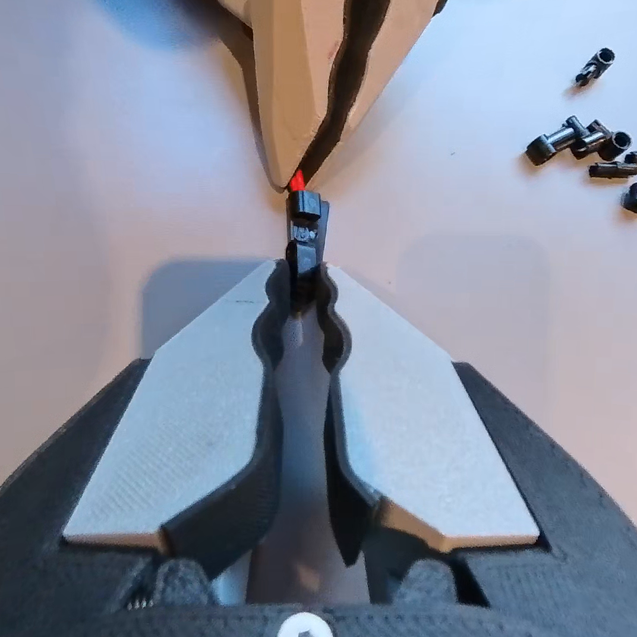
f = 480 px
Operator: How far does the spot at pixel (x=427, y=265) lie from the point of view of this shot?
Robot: 162 millimetres.
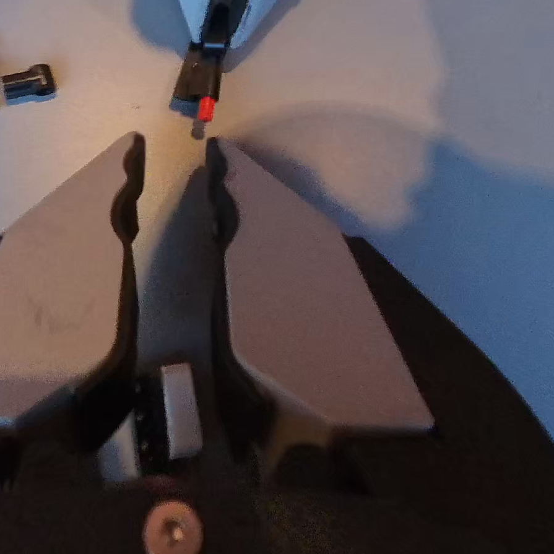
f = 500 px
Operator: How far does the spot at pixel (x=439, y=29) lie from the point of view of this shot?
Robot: 200 millimetres.
